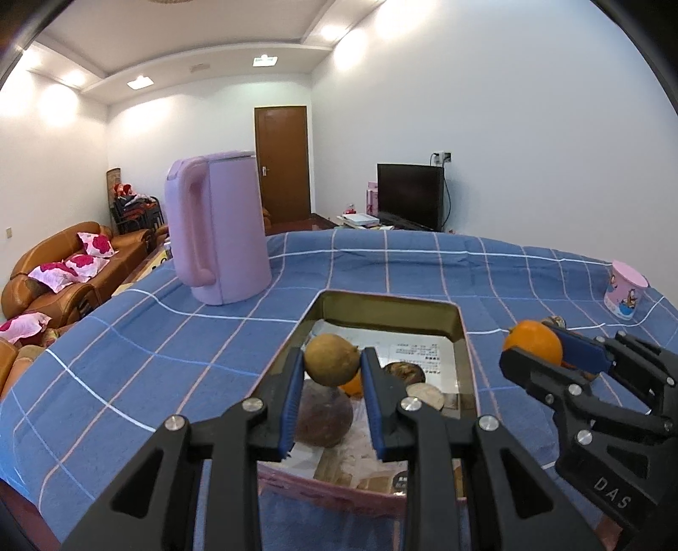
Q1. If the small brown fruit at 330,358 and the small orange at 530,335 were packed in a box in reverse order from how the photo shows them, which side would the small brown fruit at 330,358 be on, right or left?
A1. right

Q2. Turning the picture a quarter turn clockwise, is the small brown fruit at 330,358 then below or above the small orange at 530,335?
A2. above

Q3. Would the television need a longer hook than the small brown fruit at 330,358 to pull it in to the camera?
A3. yes

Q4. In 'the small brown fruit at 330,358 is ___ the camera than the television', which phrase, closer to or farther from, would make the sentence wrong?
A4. farther from

